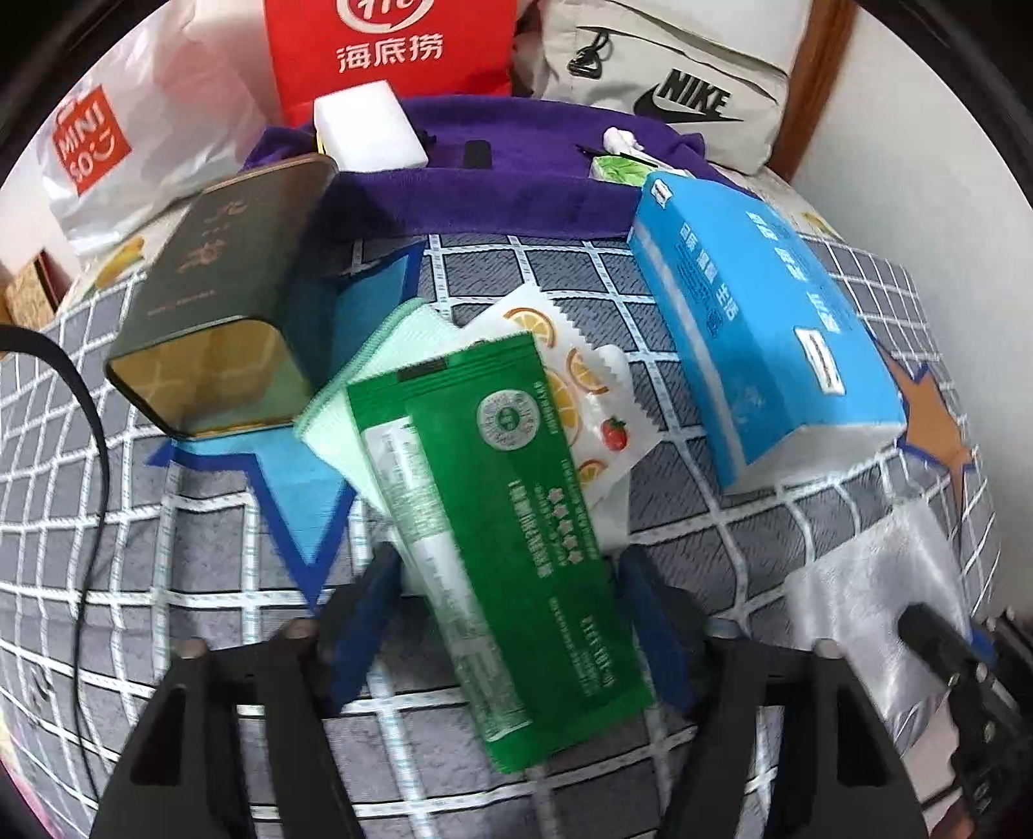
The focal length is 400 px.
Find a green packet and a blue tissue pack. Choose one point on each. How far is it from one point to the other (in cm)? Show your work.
Green packet: pixel (464, 441), depth: about 10.2 cm
Blue tissue pack: pixel (794, 392), depth: about 10.0 cm
Offset across the image: about 10.2 cm
Depth offset = 10.2 - 10.0 = 0.2 cm
Straight-line distance = sqrt(offset across the image^2 + depth offset^2) = sqrt(10.2^2 + 0.2^2) = 10.2 cm
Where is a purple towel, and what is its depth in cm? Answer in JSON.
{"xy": [536, 188], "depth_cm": 17.4}
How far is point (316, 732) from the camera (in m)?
0.046
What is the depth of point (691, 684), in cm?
6.1
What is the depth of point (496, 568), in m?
0.101
